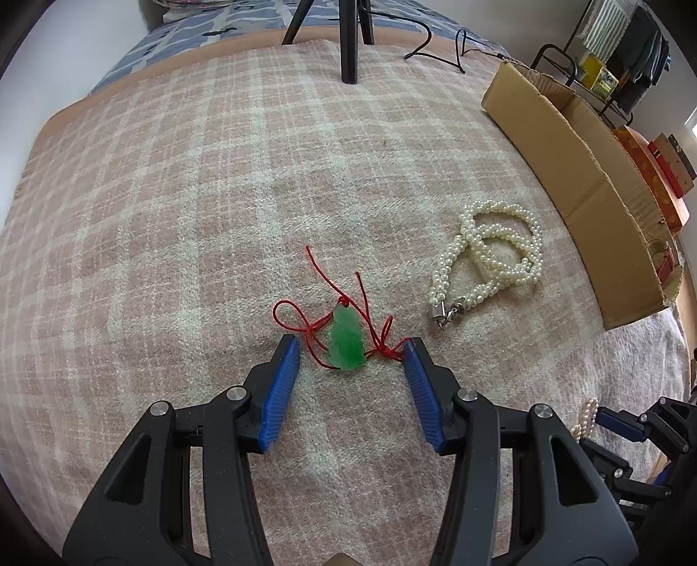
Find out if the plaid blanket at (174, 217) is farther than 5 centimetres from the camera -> Yes
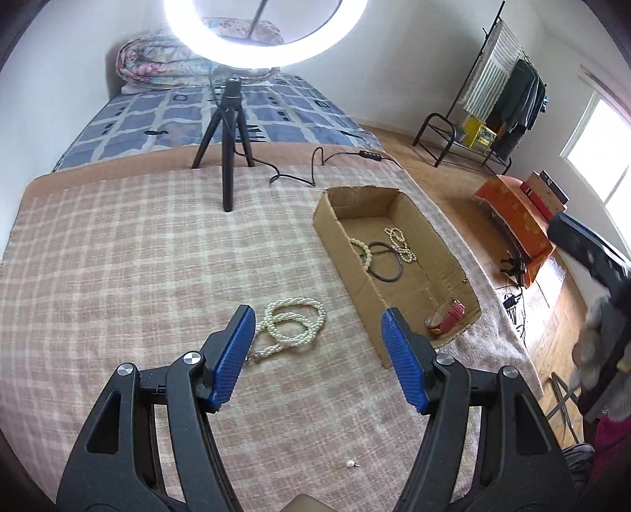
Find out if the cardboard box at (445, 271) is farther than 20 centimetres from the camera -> Yes
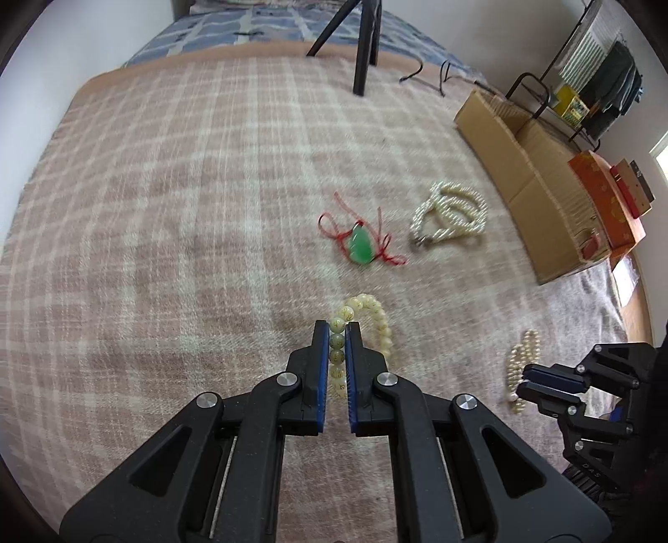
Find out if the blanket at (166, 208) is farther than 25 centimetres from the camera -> No
